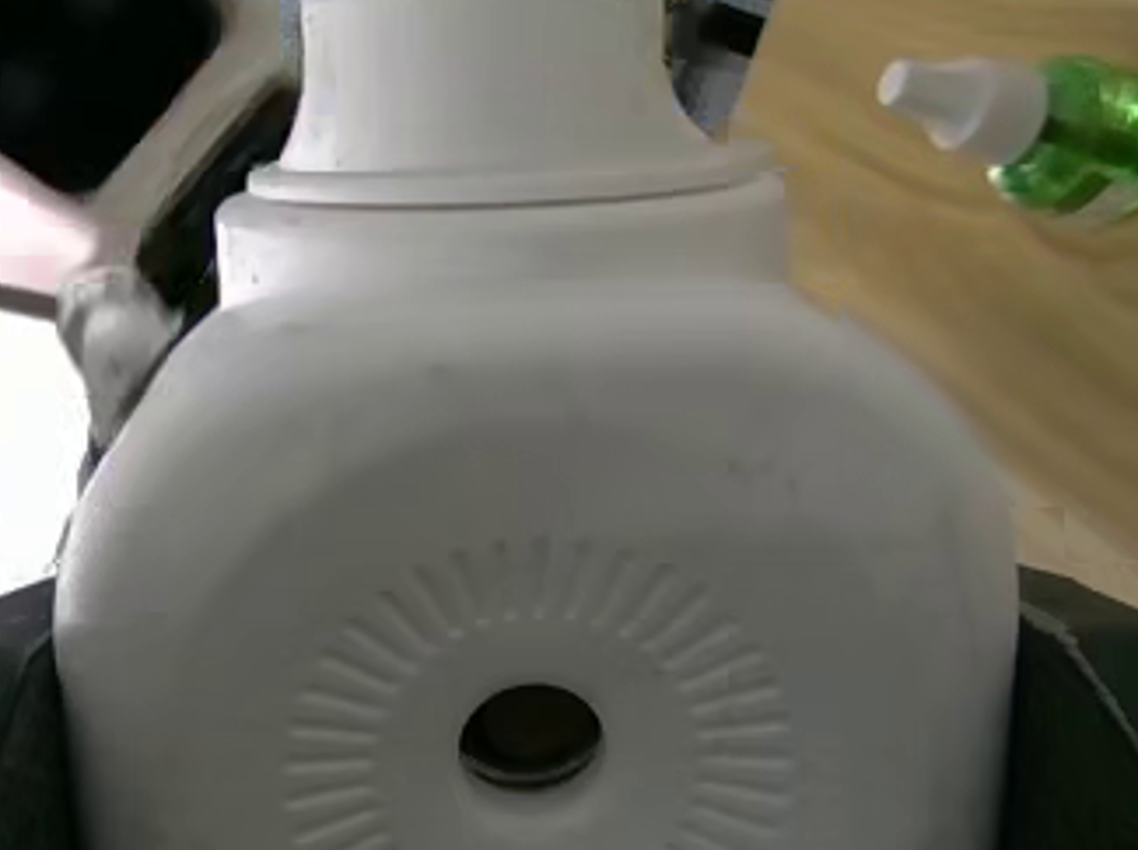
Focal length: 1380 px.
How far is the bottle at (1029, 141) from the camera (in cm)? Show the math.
Physical span ≈ 4.2 cm
Edges: (1029, 68), (1029, 208)
Span in the image = 208 - 68 = 140 px
Distance from the camera = focal length × physical span / span in the image = 1380 × 4.2 / 140 = 41.4 cm
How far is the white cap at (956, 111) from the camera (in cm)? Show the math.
Physical span ≈ 4.0 cm
Edges: (894, 111), (1045, 111)
Span in the image = 1045 - 894 = 151 px
Distance from the camera = focal length × physical span / span in the image = 1380 × 4.0 / 151 = 36.6 cm
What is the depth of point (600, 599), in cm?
7.7
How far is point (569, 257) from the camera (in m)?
0.075
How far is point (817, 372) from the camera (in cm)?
7.4
